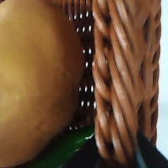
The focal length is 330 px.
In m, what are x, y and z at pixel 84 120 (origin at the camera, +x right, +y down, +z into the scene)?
(0.001, 0.022, 0.203)

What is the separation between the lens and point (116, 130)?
0.353 feet

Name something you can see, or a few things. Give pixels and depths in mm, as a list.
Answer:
- basket (123,24): 107 mm

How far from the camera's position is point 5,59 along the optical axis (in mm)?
160

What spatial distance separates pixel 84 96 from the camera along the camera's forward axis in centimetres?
20.5

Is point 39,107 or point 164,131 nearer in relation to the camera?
point 39,107

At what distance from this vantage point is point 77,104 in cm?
19.2

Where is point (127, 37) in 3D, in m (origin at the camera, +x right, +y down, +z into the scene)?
(0.014, -0.015, 0.108)

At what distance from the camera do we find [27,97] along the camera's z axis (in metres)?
0.160

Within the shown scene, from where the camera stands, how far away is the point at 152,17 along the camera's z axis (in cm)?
13.4

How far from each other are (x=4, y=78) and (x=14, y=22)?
29 mm

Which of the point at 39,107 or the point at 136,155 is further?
the point at 39,107

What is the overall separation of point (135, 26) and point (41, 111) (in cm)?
7.3

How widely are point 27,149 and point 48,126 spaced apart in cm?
1.5

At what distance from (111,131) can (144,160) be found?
14mm

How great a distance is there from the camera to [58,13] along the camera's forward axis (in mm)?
181

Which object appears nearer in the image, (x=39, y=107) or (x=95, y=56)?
(x=95, y=56)

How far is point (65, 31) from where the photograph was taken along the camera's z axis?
0.177 m
